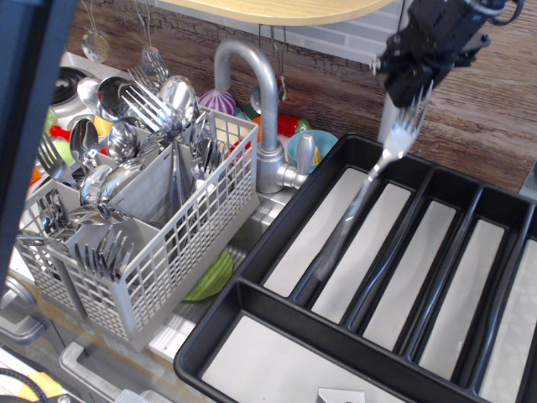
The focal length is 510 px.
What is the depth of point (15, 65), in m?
0.119
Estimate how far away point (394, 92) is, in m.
0.432
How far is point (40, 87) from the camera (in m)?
0.126
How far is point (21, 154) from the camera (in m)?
0.132
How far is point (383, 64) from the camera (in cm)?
38.3
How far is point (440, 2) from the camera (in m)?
0.368
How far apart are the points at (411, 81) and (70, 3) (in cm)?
32.7
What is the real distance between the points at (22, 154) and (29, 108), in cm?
1.3
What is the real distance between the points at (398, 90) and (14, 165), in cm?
35.4
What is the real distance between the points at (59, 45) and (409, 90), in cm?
33.7
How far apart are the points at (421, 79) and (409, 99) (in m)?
0.039
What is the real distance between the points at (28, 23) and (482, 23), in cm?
33.9
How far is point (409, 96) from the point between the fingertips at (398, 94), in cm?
1.0
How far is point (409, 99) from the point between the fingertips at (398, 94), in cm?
1.0
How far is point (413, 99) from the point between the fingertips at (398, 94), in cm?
1.3
